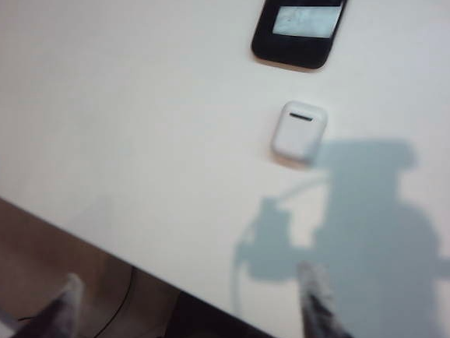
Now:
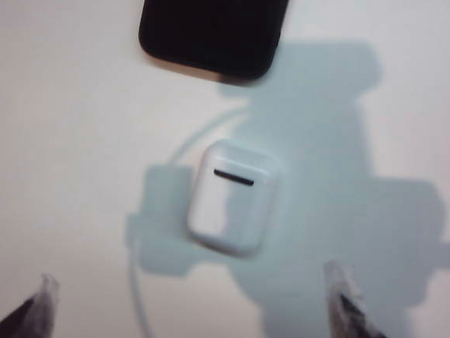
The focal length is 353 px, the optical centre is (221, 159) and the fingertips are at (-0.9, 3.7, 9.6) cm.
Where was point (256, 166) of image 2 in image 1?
[314, 112]
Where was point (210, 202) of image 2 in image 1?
[286, 130]
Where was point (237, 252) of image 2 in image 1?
[300, 160]
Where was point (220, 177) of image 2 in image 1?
[293, 116]
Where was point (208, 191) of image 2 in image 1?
[285, 124]
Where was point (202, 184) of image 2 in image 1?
[282, 121]
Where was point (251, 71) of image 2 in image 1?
[314, 65]
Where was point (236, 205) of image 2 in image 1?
[301, 131]
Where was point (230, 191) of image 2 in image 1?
[298, 123]
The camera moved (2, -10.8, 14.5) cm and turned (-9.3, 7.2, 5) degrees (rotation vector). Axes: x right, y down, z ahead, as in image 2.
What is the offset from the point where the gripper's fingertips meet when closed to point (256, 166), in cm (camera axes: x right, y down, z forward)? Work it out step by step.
Match in image 1: (314, 112)
Lens distortion: small
Without the rotation = (314, 112) rotated by (9.3, -7.2, -5) degrees = (263, 48)
Parallax in y = 48 - 166 = -118 px
Pixels from centre = 48 - 159 = -111 px
Depth = (focal length * move down - pixels from centre * move ahead) / parallax = (353 * (-10.8) - (-111) * 14.5) / (-118) = (-3812.4 - (-1609.5)) / (-118) = -2202.9 / (-118) = 18.7 cm
Right of the camera = (x - centre x) * depth / focal length = (256 - 221) * 18.7 / 353 = 1.9 cm
Down from the camera = (y - centre y) * depth / focal length = (166 - 159) * 18.7 / 353 = 0.4 cm
Offset = (right, down, depth) - fingertips = (1.9, 0.4, 18.7) - (-0.9, 3.7, 9.6) = (2.8, -3.3, 9.1) cm
Between the fingers? no
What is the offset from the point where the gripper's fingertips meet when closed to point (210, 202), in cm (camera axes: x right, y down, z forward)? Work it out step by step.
Match in image 1: (286, 130)
Lens distortion: small
Without the rotation = (286, 130) rotated by (9.3, -7.2, -5) degrees = (237, 68)
Parallax in y = 68 - 202 = -134 px
Pixels from centre = 68 - 159 = -91 px
Depth = (focal length * move down - pixels from centre * move ahead) / parallax = (353 * (-10.8) - (-91) * 14.5) / (-134) = (-3812.4 - (-1319.5)) / (-134) = -2492.9 / (-134) = 18.6 cm
Right of the camera = (x - centre x) * depth / focal length = (210 - 221) * 18.6 / 353 = -0.6 cm
Down from the camera = (y - centre y) * depth / focal length = (202 - 159) * 18.6 / 353 = 2.3 cm
Offset = (right, down, depth) - fingertips = (-0.6, 2.3, 18.6) - (-0.9, 3.7, 9.6) = (0.3, -1.4, 9.0) cm
Between the fingers? no
